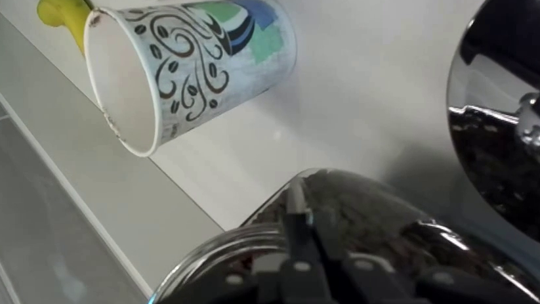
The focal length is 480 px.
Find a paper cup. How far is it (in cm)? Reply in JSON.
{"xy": [187, 58], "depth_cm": 26.1}
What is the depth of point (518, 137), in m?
0.20
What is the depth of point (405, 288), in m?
0.12
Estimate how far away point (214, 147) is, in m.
0.45
